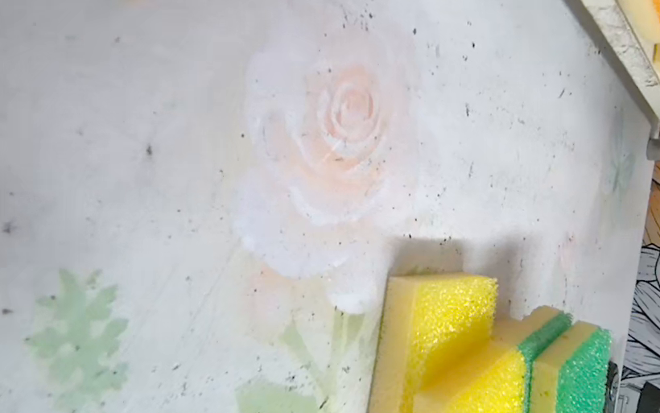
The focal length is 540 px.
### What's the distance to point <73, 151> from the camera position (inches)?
Roughly 5.5 inches.

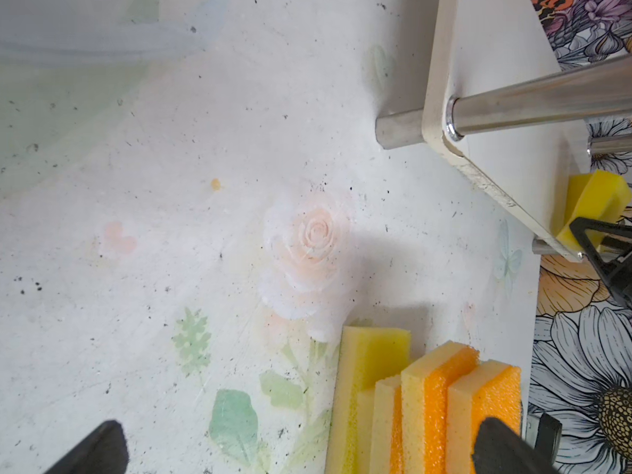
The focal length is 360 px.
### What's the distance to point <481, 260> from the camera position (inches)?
Roughly 18.6 inches.

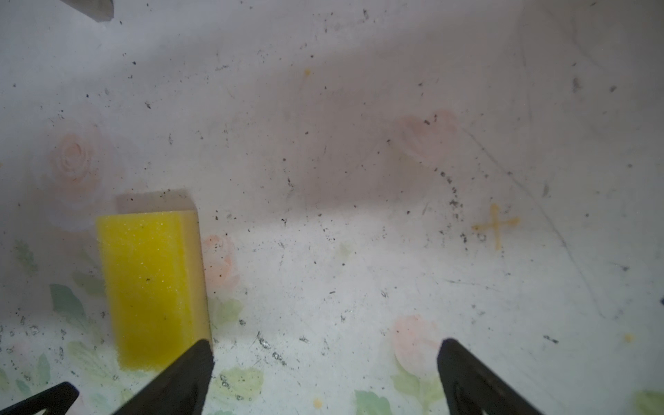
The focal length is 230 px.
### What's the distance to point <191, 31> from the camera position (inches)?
Roughly 6.6 inches.

